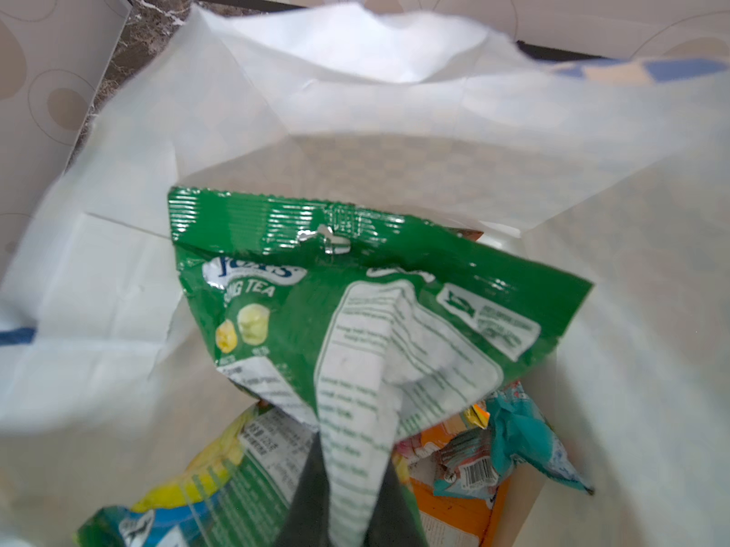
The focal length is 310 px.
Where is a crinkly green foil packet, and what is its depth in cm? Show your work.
Pixel: (339, 284)
Edge pixels: (241, 193), (460, 410)
Size in the image = √((460 − 241)² + (410 − 193)²) = 308 px
True size ≈ 9.1 cm
Distance = focal length × true size / size in the image = 310 × 9.1 / 308 = 9.2 cm
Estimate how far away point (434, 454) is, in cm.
25.7
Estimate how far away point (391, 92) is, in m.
0.11
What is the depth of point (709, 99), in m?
0.08
